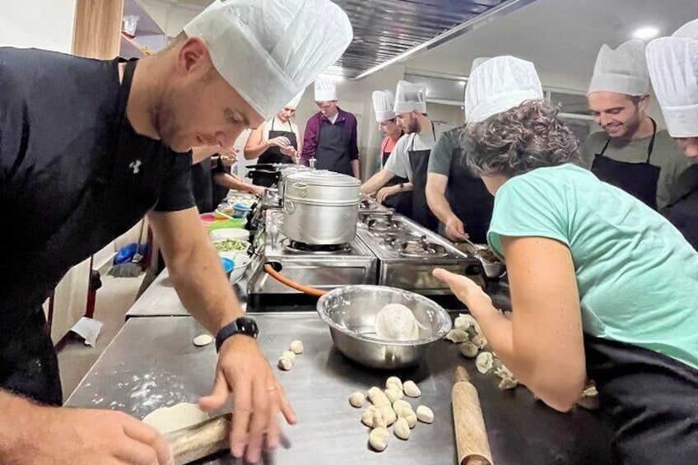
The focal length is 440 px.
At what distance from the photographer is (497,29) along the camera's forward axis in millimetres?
4016

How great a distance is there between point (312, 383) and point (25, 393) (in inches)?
20.4

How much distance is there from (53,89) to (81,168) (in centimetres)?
11

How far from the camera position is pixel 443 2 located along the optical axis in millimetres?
1633

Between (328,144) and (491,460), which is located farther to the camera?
(328,144)

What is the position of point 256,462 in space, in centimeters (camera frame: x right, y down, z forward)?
(-12, 29, 56)

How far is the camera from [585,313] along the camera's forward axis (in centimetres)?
65

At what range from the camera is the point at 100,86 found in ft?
2.10

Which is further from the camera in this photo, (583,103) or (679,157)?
(583,103)

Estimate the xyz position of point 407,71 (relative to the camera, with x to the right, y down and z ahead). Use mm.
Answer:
(630, -1727, 4668)

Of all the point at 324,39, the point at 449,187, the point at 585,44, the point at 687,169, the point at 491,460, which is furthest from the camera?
the point at 585,44

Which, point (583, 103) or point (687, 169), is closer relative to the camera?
point (687, 169)

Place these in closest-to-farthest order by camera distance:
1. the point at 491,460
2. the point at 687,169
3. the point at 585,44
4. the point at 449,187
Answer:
the point at 491,460 < the point at 687,169 < the point at 449,187 < the point at 585,44

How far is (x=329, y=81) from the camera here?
12.1 ft

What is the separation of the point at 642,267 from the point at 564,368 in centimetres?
19

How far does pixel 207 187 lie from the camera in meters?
1.86

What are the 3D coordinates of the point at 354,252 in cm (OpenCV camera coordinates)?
(1, 5, 120)

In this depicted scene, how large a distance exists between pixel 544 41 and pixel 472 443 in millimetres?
4373

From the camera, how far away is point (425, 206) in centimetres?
251

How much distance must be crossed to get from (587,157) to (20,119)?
6.49 ft

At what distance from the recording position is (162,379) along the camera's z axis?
73 cm

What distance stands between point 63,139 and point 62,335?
171cm

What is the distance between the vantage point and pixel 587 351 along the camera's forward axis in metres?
0.66
